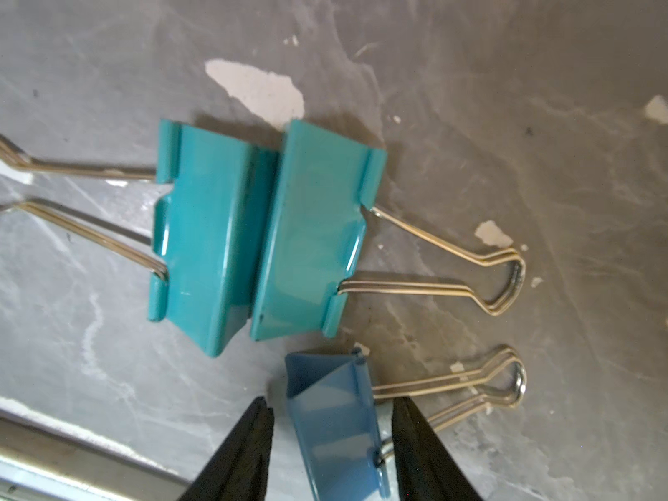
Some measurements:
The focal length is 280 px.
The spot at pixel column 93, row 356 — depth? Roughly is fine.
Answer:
The camera is 9 cm from the spot at pixel column 93, row 356.
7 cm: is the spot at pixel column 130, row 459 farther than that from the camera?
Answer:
yes
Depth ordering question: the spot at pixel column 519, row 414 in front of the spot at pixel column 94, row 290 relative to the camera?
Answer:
no
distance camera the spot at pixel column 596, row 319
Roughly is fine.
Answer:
Estimated at 10 cm.
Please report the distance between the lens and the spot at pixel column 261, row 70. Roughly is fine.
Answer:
Approximately 7 cm.
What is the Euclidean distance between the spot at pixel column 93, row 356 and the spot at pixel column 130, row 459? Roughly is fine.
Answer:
I'd say 4 cm.
